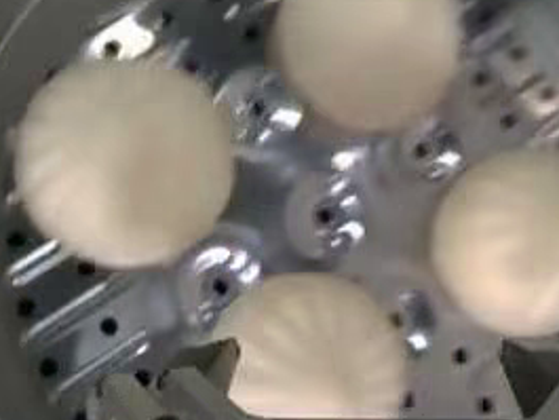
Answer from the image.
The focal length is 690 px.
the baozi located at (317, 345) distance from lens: 22.8 centimetres
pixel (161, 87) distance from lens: 23.5 centimetres
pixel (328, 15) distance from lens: 25.4 centimetres
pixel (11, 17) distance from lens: 26.3 centimetres
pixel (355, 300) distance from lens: 24.3 centimetres
